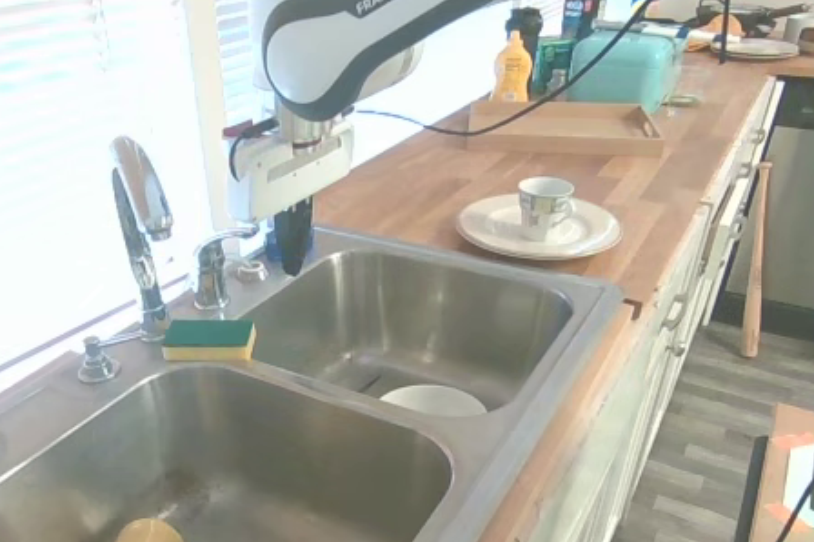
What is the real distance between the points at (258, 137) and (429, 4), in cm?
24.6
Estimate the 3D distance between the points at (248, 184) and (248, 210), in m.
0.026
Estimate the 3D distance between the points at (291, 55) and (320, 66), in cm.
2.7
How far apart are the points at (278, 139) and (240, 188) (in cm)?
7.0
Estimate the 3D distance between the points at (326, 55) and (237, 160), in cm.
16.8
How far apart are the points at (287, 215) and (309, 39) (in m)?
0.252
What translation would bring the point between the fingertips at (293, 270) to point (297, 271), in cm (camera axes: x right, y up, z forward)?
0.5, -0.4, -1.3
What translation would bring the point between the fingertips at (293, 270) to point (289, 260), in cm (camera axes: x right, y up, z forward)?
-0.3, 0.8, -1.8
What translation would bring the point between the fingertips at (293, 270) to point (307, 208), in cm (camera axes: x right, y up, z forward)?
2.0, 6.6, -4.2
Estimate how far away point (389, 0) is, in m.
0.544
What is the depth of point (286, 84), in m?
0.604
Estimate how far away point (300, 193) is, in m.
0.799
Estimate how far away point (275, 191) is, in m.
0.758
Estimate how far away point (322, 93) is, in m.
0.598
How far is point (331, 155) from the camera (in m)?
0.825
